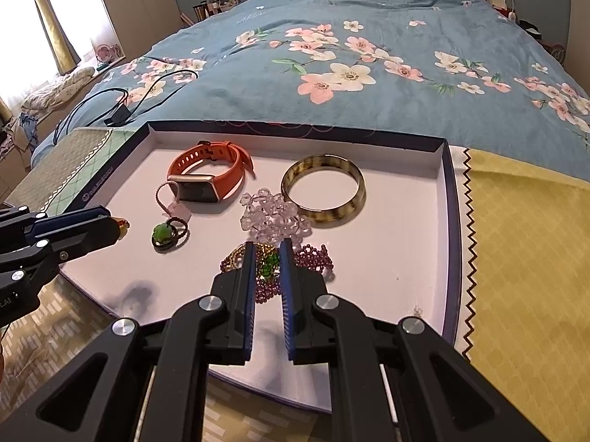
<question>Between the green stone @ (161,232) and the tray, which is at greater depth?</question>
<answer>The green stone</answer>
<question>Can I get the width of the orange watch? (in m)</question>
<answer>0.066 m</answer>
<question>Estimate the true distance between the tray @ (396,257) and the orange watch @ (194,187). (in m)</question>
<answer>0.154 m</answer>
